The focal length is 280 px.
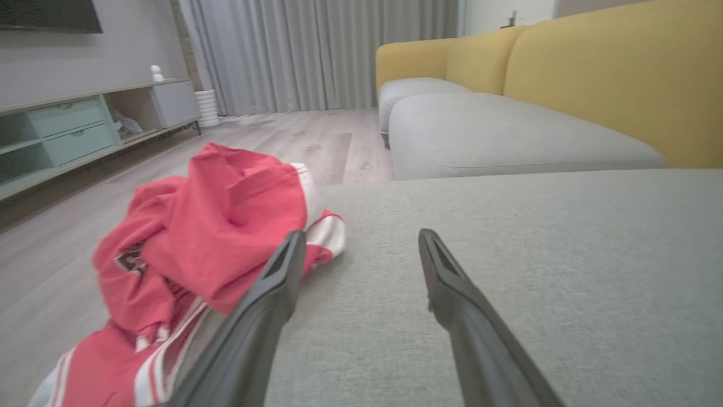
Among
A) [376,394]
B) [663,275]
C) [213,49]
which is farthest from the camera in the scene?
[213,49]

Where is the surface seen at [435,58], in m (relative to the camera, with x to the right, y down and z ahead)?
(0.683, -1.340, 2.652)

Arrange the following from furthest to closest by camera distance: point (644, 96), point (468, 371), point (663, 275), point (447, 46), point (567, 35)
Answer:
1. point (447, 46)
2. point (567, 35)
3. point (644, 96)
4. point (663, 275)
5. point (468, 371)

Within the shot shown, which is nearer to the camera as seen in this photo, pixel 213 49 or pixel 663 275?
pixel 663 275

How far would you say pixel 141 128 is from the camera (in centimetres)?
224.2

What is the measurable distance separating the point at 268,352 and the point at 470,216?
0.29 metres

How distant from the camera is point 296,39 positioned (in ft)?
11.09

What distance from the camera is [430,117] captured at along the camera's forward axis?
38.01 inches

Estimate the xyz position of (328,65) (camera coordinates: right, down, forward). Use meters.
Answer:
(-0.398, -1.674, 3.505)

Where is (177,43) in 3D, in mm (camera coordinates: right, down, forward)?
(-1860, -1626, 2865)

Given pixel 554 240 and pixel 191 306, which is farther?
pixel 554 240

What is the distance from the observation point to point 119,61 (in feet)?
7.28

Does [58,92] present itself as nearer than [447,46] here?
Yes

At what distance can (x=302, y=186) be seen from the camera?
0.24 m

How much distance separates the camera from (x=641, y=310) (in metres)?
0.19

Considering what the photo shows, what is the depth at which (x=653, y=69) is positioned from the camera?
68.8 cm

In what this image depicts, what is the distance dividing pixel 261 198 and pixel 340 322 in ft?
0.39

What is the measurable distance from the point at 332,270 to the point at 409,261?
72 millimetres

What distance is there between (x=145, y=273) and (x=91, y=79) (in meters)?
2.66

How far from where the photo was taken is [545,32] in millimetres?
1178

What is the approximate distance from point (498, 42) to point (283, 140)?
1625 millimetres

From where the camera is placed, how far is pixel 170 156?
2.13 meters

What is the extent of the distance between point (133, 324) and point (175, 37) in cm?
361.5
